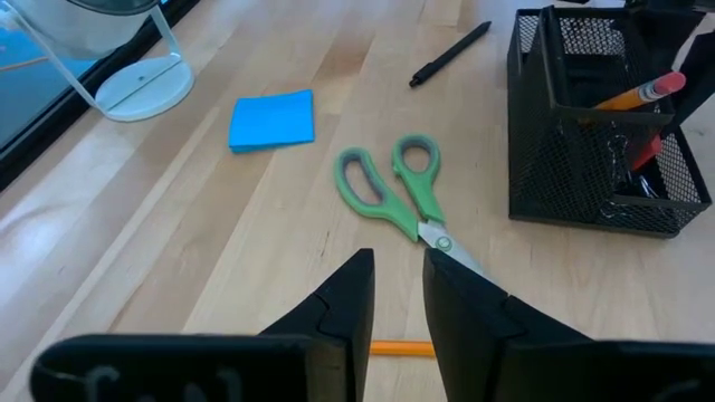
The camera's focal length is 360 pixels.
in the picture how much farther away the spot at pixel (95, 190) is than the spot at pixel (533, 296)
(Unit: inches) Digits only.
3.7
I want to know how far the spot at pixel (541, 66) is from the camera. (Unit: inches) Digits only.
9.1
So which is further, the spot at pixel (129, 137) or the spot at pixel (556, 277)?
spot at pixel (129, 137)
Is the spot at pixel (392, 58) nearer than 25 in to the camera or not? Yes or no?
Yes
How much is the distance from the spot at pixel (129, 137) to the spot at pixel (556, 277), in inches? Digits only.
15.6
